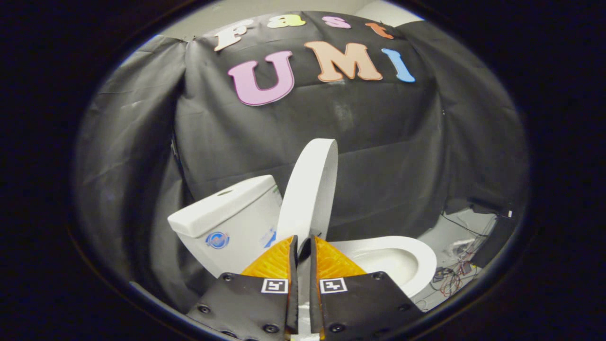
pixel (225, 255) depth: 236 millimeters
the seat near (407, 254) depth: 292 millimeters
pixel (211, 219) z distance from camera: 230 millimeters
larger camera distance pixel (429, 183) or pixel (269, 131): Pixel (429, 183)
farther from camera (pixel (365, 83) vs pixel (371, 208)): Pixel (371, 208)
